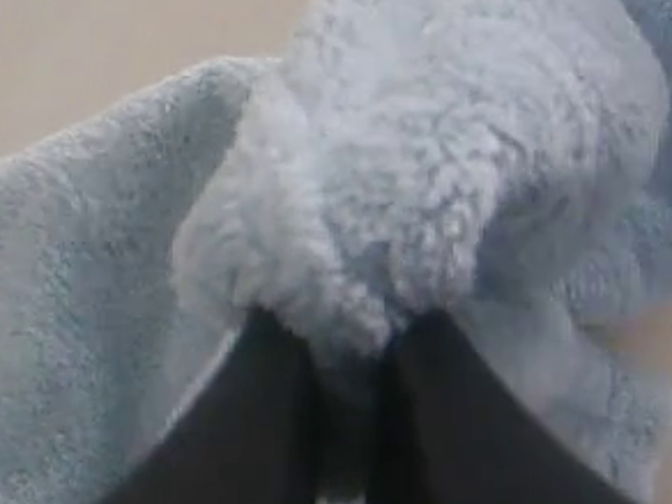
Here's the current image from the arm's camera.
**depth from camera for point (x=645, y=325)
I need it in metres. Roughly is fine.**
0.34 metres

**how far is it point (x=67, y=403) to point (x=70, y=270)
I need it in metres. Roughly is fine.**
0.04 metres

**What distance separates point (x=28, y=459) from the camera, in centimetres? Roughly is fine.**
33 centimetres

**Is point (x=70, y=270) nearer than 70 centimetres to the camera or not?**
yes

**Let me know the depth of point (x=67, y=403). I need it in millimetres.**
324 millimetres

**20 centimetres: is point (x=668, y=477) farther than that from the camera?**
yes

